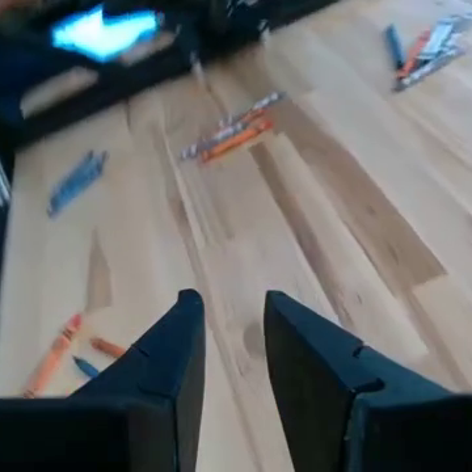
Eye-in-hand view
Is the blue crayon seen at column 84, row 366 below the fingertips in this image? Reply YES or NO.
YES.
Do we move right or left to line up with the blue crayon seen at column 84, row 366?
Left, judging by the image.
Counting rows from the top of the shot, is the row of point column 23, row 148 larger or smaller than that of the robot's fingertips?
The row number is smaller for point column 23, row 148.
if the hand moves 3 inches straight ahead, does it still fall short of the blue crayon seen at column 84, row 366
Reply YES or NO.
YES
